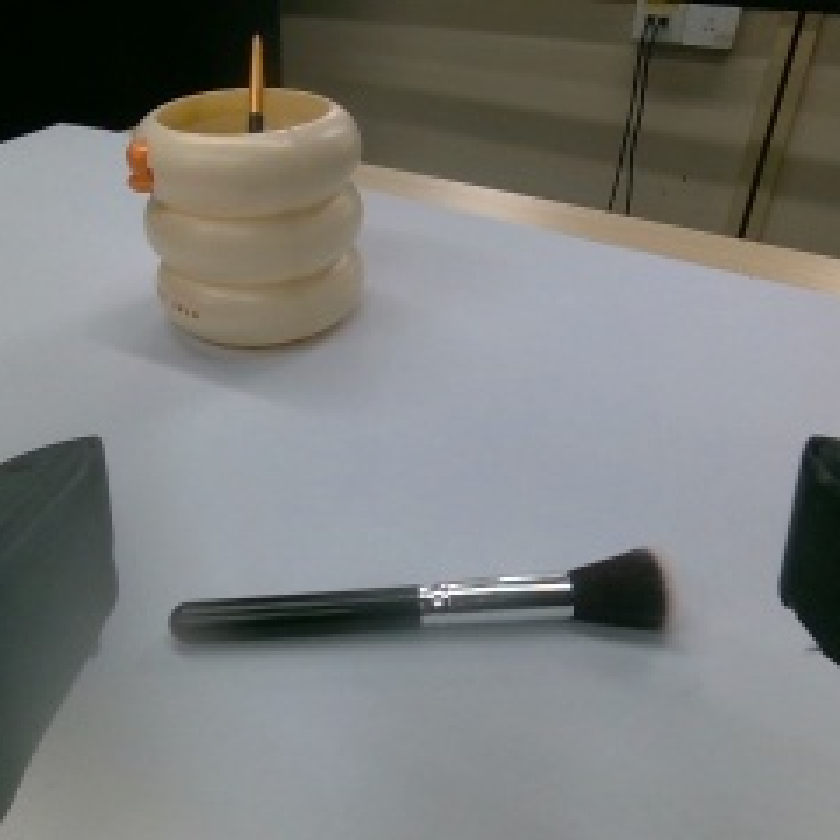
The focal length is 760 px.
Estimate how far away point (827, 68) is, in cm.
126.6
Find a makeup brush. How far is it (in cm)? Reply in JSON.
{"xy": [607, 593], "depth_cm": 22.5}
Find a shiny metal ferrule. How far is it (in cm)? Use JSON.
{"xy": [533, 593], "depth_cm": 22.7}
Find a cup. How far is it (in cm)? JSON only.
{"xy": [253, 201], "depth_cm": 31.2}
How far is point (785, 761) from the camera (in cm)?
19.4
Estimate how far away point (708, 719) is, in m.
0.20
